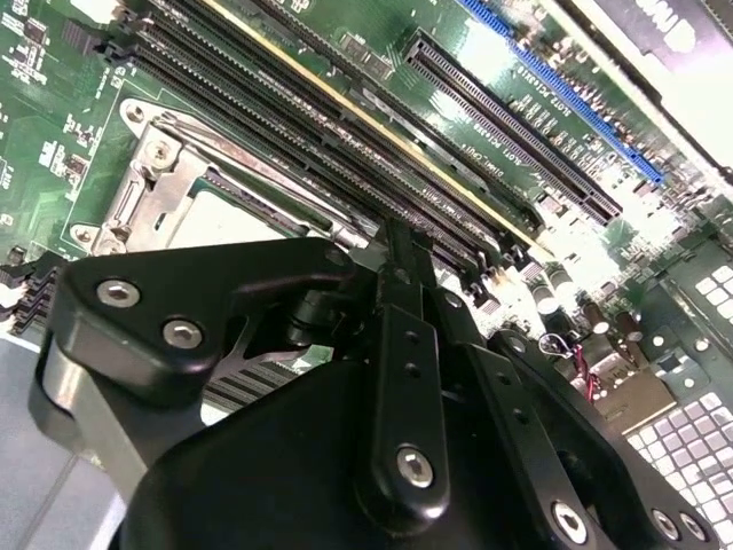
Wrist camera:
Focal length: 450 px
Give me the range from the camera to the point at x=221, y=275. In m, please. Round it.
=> approximately 0.09 m
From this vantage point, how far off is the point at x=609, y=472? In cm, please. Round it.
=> approximately 9 cm
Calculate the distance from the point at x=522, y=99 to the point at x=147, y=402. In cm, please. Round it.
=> approximately 13 cm
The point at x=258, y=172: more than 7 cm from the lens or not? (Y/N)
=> Y
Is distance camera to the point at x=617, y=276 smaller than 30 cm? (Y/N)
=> Y
